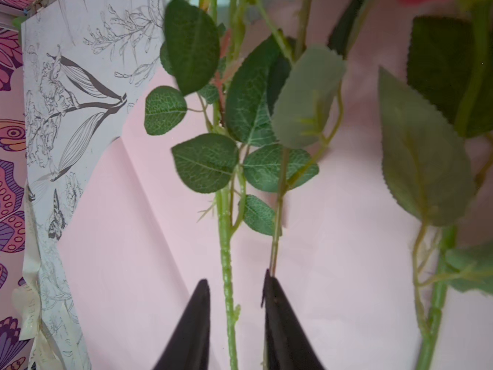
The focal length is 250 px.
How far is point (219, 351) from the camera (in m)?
0.20
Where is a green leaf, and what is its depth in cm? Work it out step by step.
Pixel: (204, 156)
Edge pixels: (178, 175), (237, 151)
Span in pixels = sqrt((237 - 178)^2 + (175 - 151)^2) = 64 px
Physical span: about 3.1 cm
Distance from the camera = focal length * physical span / span in pixels = 250 * 3.1 / 64 = 12.1 cm
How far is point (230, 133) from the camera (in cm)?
12.7
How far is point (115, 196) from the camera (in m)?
0.28
